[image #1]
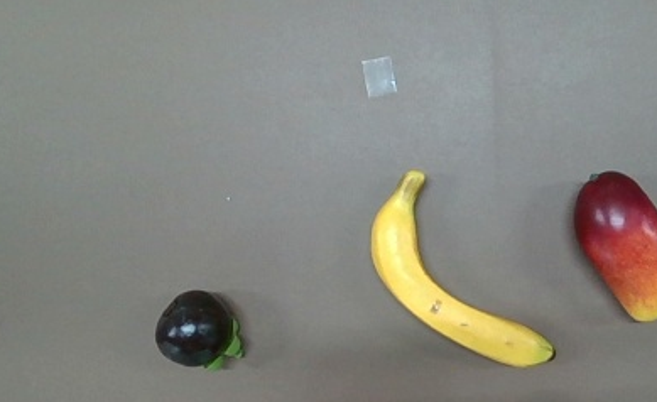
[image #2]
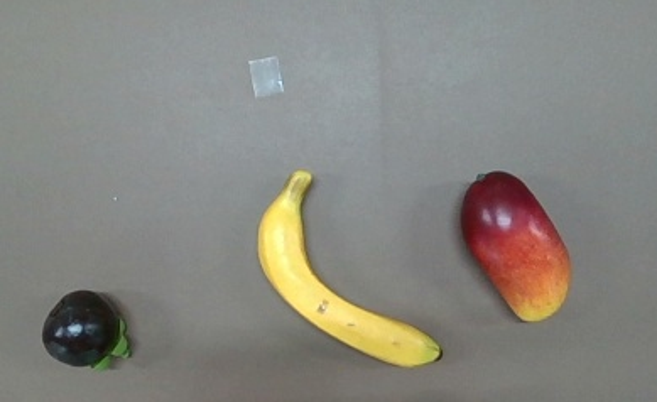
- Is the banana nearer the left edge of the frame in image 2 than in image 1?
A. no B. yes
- B.
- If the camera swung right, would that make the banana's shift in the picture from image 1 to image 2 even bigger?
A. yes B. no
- A.
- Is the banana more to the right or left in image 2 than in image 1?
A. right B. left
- B.
